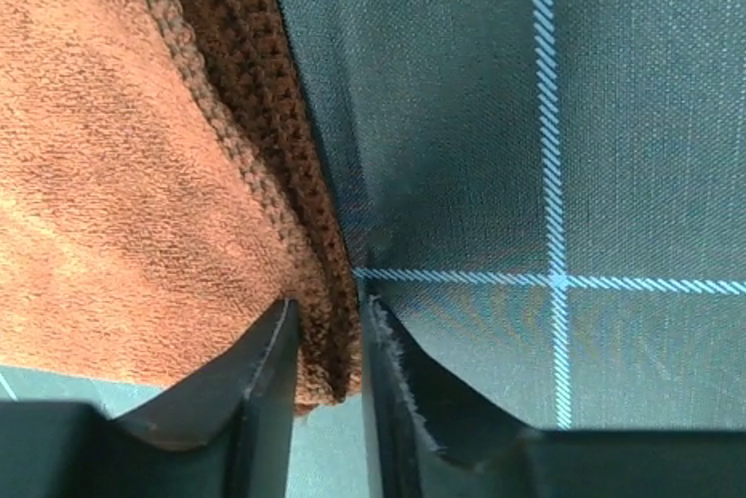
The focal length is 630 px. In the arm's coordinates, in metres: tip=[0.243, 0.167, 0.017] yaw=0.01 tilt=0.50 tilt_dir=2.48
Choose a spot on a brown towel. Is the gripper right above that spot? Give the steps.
Brown towel: pixel (60, 194)
Spot straight below the gripper: (326, 318)
Gap right in the image ≈ -0.061 m
Gap up in the image ≈ 0.027 m
Image right, in the arm's axes = (cos(yaw), sin(yaw)) = (cos(0.01), sin(0.01)) = (1.000, 0.010)
Image up, in the arm's axes = (-sin(yaw), cos(yaw)) = (-0.010, 1.000)
Move = gap right × image right + gap up × image up = -0.061 × (1.000, 0.010) + 0.027 × (-0.010, 1.000) = (-0.061, 0.026) m
Goal = tip + move = (0.243, 0.167) + (-0.061, 0.026) = (0.182, 0.193) m
Distance to move = √((-0.061)² + 0.026²) = 0.066 m
Lined up (within 0.02 m)? 0.066 ≥ 0.02, so no
